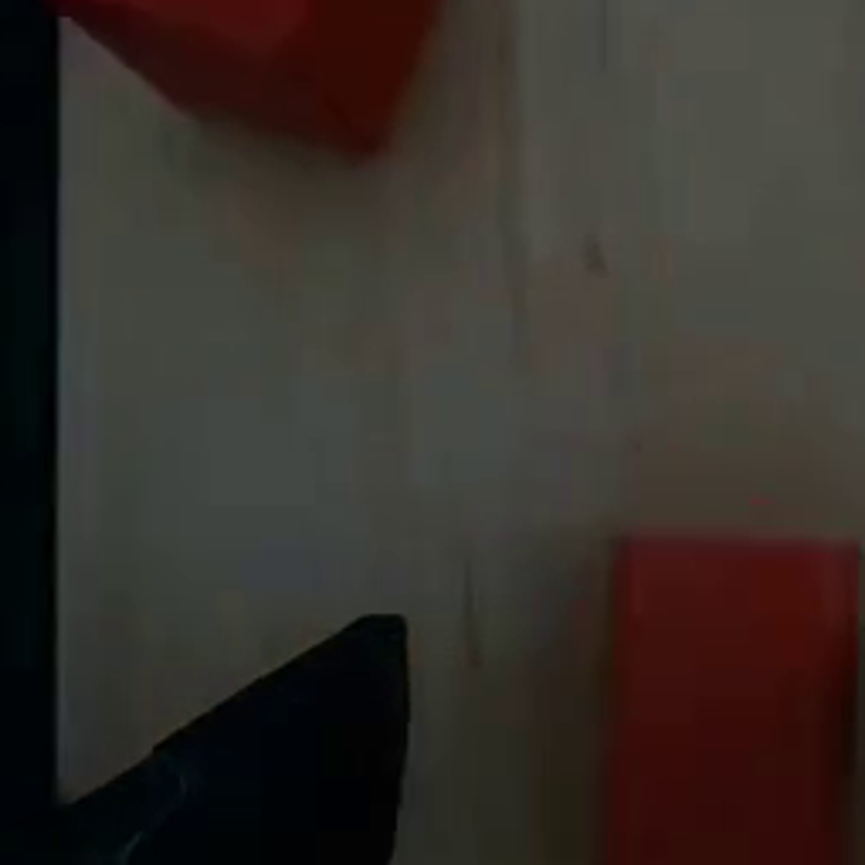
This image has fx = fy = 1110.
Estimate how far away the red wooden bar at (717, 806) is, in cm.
9.7
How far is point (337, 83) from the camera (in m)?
0.106
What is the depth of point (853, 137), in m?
0.116
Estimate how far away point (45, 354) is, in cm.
12.7
